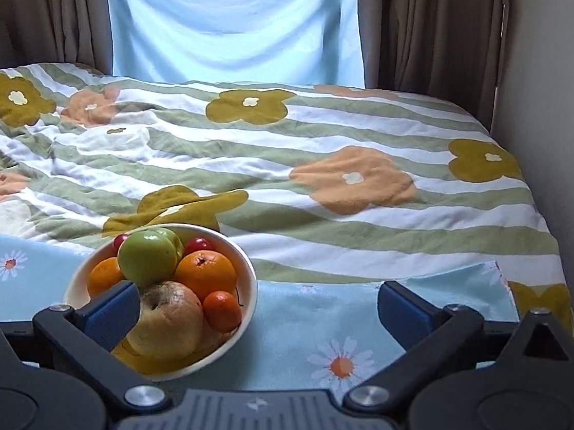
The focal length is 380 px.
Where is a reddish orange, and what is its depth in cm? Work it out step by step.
Location: (220, 306)
Edges: (212, 292), (232, 330)
Size in the image = √((232 - 212)² + (330 - 292)²) = 43 px
True size ≈ 3.9 cm
Depth = focal length × true size / size in the image = 380 × 3.9 / 43 = 34.5 cm
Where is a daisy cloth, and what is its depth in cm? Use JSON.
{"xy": [308, 336], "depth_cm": 35.3}
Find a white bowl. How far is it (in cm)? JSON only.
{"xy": [80, 278], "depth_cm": 38.3}
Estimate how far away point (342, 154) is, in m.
0.954
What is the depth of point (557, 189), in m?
0.828
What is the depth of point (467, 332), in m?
0.075
